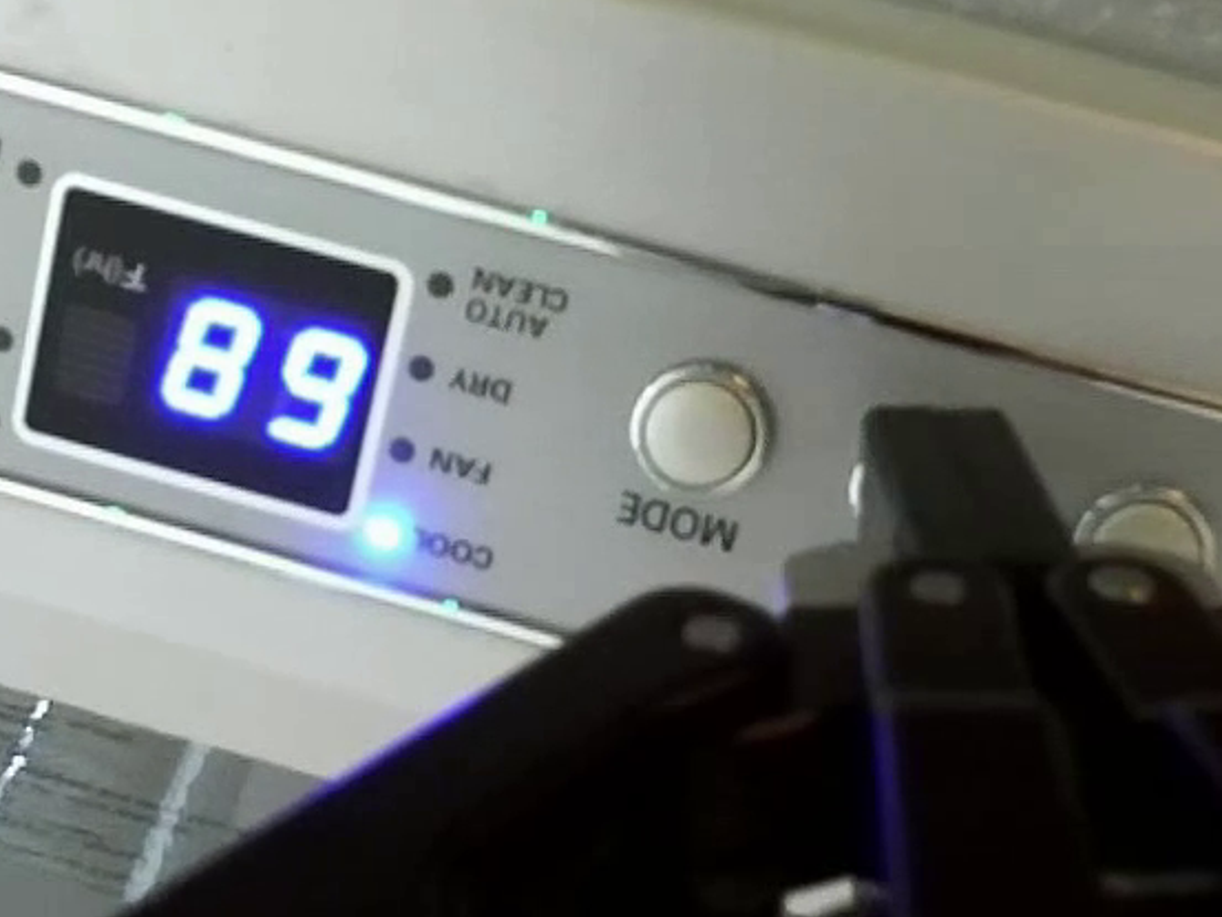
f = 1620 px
**Is the breadth of the lit display smaller than 20 millimeters?**
no

**Can the hand, opened 30 millimeters, get around the MODE button?**
yes

**What's the distance between the lit display at (217, 354) and the MODE button at (697, 427)?**
about 56 millimeters

